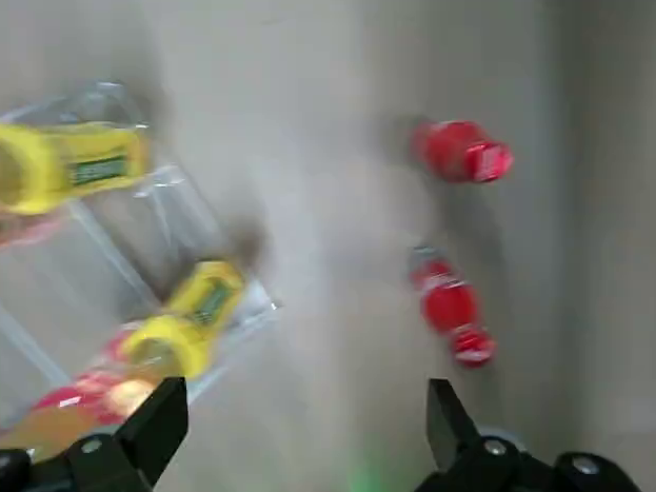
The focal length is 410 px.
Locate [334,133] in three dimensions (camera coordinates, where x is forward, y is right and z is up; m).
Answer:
(0.440, 0.007, 0.121)

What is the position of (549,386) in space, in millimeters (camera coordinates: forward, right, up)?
(522, 288, -183)

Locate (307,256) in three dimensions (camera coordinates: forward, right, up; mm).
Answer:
(484, -23, -13)

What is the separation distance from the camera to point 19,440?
0.922 feet

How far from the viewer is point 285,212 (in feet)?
1.54

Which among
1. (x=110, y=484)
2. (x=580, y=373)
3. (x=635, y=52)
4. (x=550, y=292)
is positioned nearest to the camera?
(x=110, y=484)

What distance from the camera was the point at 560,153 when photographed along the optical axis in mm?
435

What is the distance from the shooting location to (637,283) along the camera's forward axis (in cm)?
47.5

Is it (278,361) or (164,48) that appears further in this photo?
(278,361)

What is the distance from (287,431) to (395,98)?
45.3 centimetres

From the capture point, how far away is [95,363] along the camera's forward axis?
14.20 inches

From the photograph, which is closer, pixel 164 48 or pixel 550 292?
pixel 164 48

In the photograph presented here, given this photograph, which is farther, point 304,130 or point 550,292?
point 550,292

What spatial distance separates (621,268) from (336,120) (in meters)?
0.37

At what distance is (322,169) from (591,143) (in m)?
0.29

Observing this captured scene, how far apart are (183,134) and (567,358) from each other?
53.4 cm

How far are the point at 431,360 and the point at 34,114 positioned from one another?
54.4cm

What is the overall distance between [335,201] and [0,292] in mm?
441

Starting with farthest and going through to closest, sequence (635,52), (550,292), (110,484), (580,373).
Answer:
(580,373) → (550,292) → (635,52) → (110,484)

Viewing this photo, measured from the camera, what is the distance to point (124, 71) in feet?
1.41

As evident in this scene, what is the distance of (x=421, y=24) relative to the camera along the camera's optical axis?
0.40 metres

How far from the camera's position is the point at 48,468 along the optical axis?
0.10 metres

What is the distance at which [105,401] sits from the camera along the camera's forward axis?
0.33m
